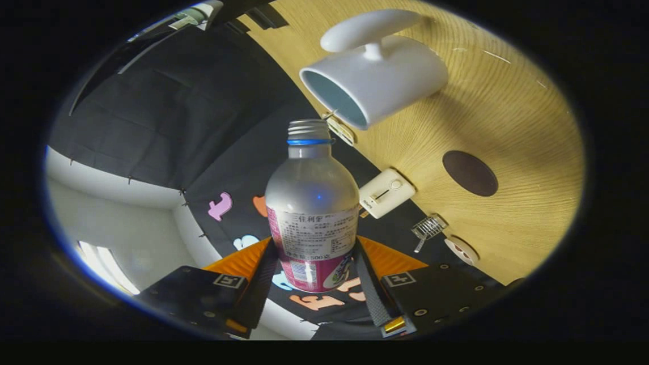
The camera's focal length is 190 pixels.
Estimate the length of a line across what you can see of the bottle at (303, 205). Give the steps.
Real size ≈ 5.6 cm
Opposite edges: (266, 207), (358, 204)
Size in pixels = √((358 − 266)² + (207 − 204)²) = 92 px
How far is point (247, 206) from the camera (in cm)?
84.2
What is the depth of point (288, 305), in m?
0.727
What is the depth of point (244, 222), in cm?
84.5
